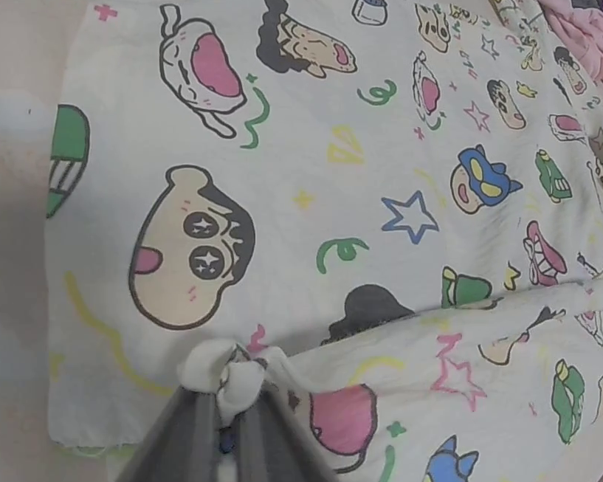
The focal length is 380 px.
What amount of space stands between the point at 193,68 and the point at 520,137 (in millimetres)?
241

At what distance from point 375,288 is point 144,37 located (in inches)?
4.89

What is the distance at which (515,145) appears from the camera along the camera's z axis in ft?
0.830

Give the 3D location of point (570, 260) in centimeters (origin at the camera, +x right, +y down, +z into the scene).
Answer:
(18.8, 1.8, 24.7)

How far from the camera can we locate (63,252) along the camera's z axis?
0.308ft

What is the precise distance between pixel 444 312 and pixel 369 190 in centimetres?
5.8

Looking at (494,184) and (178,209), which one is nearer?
(178,209)

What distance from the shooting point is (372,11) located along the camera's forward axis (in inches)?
8.52

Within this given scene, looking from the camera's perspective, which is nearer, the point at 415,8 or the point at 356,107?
the point at 356,107

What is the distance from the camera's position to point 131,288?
0.322 feet

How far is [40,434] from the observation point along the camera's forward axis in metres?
0.081

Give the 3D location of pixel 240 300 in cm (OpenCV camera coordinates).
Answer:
(-1.8, 1.8, 11.3)

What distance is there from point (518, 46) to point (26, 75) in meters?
0.391

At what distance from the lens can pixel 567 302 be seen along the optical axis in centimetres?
19.4

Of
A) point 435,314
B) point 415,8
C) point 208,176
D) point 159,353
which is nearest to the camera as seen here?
point 159,353

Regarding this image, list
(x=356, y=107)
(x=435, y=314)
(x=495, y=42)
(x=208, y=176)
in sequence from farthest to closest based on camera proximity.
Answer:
(x=495, y=42) → (x=356, y=107) → (x=435, y=314) → (x=208, y=176)

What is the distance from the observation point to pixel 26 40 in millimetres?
103

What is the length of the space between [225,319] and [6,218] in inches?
2.79

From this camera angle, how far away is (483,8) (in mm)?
344

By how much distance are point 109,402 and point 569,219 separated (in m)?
0.314

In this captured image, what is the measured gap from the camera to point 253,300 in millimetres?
116

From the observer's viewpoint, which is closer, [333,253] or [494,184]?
[333,253]

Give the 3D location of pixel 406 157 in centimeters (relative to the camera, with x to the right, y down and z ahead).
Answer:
(5.1, -3.9, 18.2)
